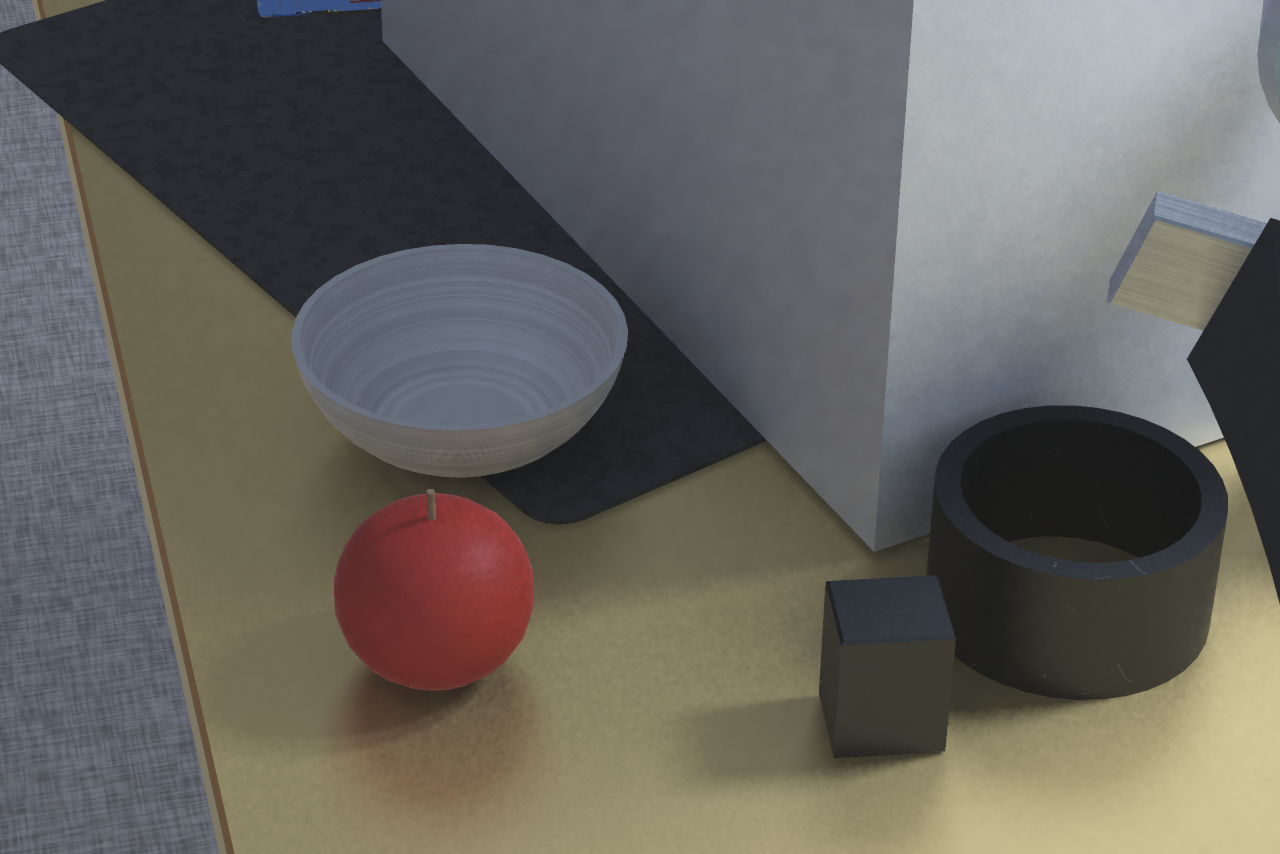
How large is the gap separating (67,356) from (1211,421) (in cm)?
159.2

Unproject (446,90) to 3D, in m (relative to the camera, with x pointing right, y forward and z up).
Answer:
(-0.079, 1.239, 0.138)

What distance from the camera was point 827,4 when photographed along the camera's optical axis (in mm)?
932

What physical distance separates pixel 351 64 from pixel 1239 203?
0.428 meters

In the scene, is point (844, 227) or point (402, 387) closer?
point (844, 227)

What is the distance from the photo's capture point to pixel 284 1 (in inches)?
51.84

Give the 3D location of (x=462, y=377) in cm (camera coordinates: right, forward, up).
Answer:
(-6.3, 107.6, 1.8)

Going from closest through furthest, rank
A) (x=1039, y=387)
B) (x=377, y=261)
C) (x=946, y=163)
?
(x=946, y=163), (x=1039, y=387), (x=377, y=261)

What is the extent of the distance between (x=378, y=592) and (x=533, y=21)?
1.006 feet

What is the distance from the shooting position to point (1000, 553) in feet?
3.046

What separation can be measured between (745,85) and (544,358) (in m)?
0.135

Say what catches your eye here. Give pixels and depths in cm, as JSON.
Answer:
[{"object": "block", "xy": [886, 666], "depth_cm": 90.2}, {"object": "bowl", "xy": [460, 356], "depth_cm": 108.0}]

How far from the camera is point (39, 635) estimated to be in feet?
7.213

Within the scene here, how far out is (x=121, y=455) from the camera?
2.381m

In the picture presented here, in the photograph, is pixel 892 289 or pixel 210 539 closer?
pixel 892 289

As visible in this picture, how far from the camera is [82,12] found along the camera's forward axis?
130.8 centimetres

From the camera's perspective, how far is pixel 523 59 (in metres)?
1.158

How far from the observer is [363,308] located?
106.9 cm
